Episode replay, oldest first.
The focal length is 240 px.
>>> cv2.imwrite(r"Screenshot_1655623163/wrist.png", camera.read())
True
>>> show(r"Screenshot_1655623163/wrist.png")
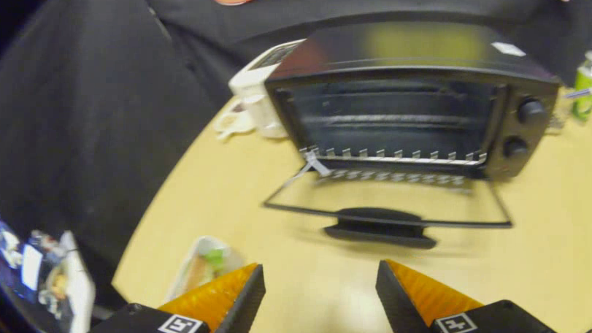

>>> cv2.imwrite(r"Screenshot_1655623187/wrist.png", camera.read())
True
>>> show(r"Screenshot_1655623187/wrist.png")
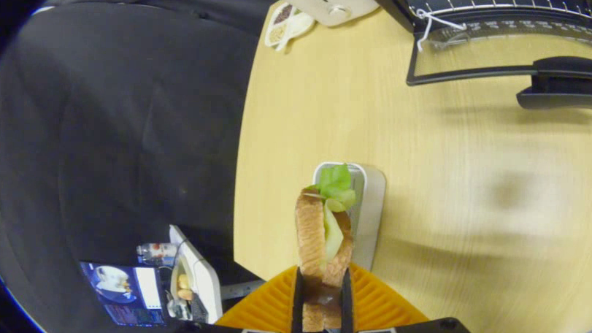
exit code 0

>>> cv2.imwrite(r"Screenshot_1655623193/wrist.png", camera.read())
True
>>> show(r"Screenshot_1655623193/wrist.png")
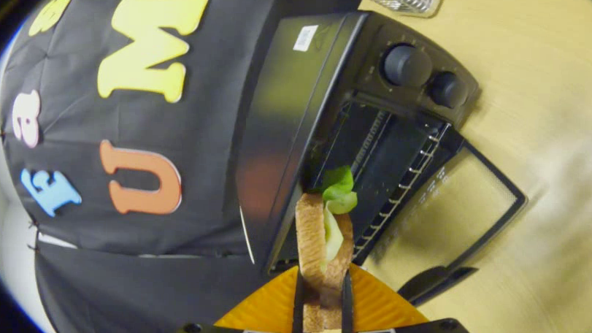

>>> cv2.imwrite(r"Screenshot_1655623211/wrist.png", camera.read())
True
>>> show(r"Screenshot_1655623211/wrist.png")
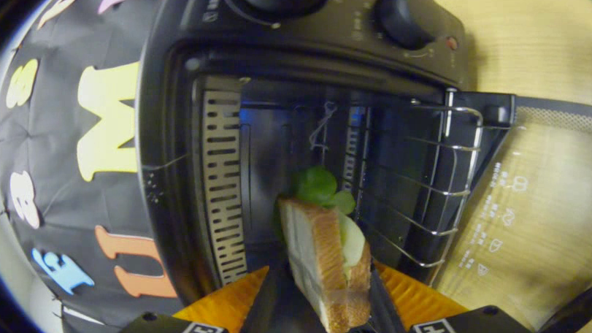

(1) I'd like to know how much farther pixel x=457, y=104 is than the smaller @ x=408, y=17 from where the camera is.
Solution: 4.0 cm
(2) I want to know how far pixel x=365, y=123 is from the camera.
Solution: 21.9 cm
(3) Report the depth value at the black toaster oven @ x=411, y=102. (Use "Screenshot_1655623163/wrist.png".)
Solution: 33.8 cm
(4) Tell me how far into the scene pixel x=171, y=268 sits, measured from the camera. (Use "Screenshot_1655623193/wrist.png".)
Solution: 85.0 cm
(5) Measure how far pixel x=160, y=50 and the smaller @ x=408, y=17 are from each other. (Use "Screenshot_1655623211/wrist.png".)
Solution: 11.2 cm
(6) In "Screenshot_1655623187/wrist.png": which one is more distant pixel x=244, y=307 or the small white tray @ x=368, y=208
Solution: the small white tray @ x=368, y=208
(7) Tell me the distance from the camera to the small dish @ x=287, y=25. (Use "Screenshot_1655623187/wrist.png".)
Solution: 42.8 cm
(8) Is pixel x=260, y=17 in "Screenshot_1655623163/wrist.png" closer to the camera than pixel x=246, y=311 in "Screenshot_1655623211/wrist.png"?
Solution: no
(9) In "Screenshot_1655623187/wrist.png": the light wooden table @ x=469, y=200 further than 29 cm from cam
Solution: no
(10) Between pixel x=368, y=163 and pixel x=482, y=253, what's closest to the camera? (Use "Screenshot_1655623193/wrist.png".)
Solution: pixel x=482, y=253
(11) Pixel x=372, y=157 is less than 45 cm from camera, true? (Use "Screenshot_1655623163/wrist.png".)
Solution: yes
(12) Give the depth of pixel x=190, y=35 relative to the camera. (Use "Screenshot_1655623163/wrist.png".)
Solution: 69.9 cm
